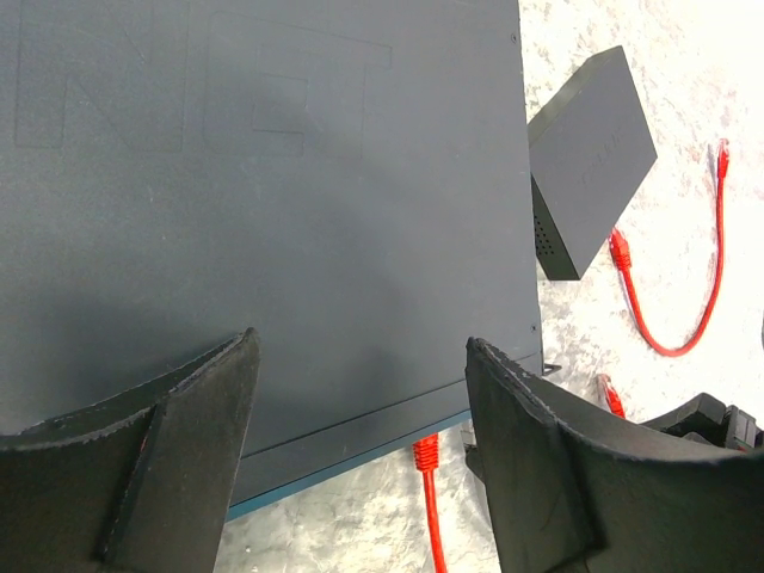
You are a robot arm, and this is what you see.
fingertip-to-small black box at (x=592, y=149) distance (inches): 10.3
